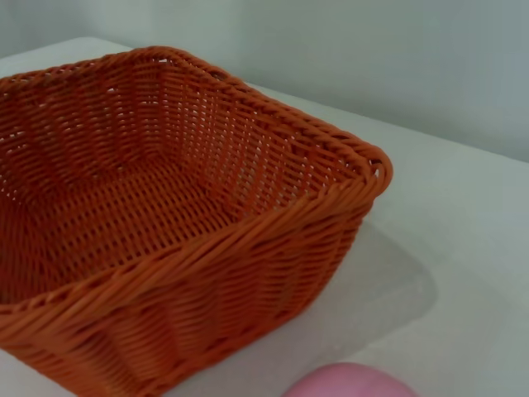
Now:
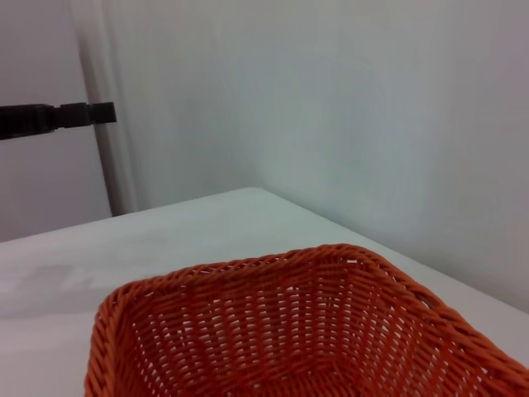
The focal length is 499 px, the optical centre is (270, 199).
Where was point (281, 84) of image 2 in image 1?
out of view
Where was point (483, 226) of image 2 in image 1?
[283, 35]
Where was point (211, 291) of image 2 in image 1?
[34, 95]
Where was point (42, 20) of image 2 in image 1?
out of view
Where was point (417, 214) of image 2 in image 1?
[233, 35]
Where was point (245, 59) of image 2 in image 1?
out of view
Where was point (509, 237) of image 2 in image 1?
[302, 41]
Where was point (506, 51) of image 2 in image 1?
out of view
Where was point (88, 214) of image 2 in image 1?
out of view
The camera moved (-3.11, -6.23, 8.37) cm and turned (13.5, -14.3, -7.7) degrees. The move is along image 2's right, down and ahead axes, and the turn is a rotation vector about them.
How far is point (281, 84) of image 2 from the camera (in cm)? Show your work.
In image 1: out of view, so can't triangulate
Depth ≈ 70.4 cm
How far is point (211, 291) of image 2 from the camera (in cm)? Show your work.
In image 1: (34, 95)
Lens distortion: small
Without the rotation = (34, 95) rotated by (-13.5, 14.3, 7.7) degrees = (183, 198)
Parallax in y = 198 − 291 = -93 px
Pixels from centre = 198 − 199 = -1 px
Depth = (focal length × move down − pixels from centre × move ahead) ÷ parallax = (499 × (-6.23) − (-1) × 8.37) ÷ (-93) = (-3108.77 − (-8.37)) ÷ (-93) = -3100.4 ÷ (-93) = 33.3 cm
